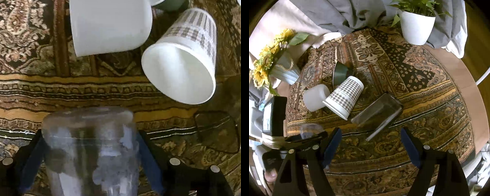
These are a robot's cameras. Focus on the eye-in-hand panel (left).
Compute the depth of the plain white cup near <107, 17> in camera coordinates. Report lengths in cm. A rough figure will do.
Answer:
11
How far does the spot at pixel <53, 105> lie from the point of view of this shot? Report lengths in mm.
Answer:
139
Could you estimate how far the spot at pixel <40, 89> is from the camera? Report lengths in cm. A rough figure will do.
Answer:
14
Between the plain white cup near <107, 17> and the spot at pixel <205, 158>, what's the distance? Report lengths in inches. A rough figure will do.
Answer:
9
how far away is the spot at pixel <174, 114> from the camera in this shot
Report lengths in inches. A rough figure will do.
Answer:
7
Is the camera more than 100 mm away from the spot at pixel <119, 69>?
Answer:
Yes.
